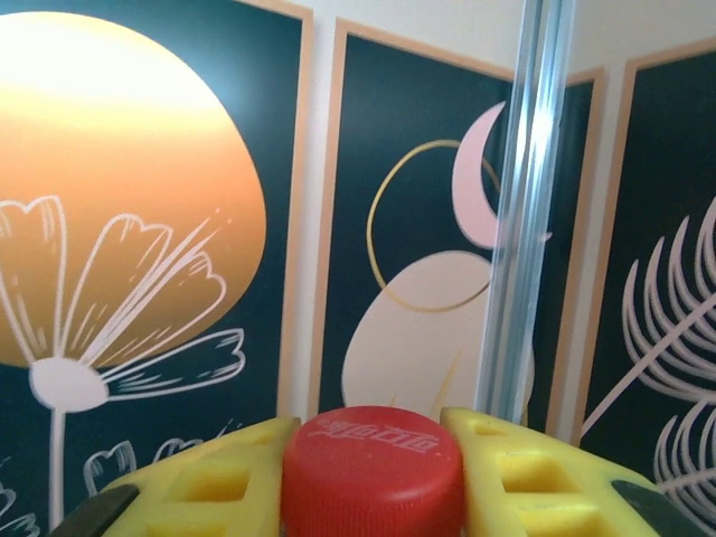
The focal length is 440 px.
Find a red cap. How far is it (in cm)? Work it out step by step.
Pixel: (371, 470)
Opposite edges: (283, 471), (461, 471)
Size in pixels = 461 - 283 = 178 px
Actual size ≈ 3.1 cm
Depth = focal length * actual size / size in pixels = 440 * 3.1 / 178 = 7.7 cm
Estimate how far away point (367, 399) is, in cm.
47.2
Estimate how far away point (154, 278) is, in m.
0.357
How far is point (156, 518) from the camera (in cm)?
5.7
